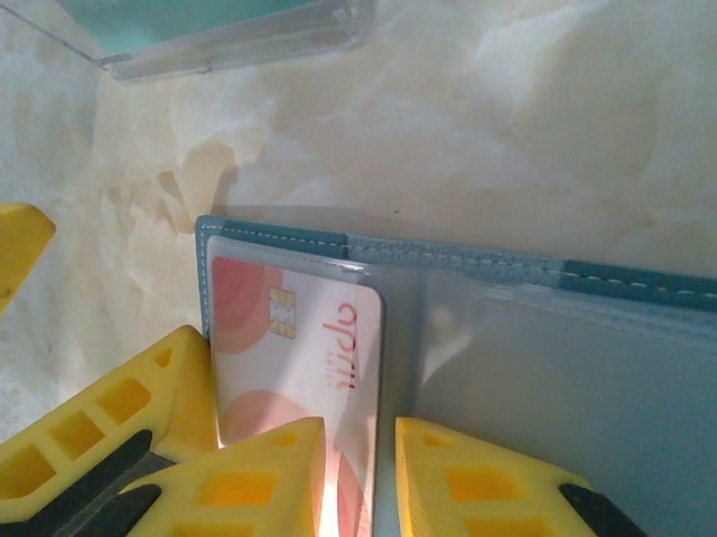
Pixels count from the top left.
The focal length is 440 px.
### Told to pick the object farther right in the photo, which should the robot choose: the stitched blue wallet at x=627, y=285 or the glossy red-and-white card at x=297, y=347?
the stitched blue wallet

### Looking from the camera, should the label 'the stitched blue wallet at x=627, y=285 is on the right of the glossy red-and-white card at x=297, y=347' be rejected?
no

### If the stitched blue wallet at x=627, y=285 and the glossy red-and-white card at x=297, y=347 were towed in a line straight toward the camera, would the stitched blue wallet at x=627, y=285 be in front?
yes

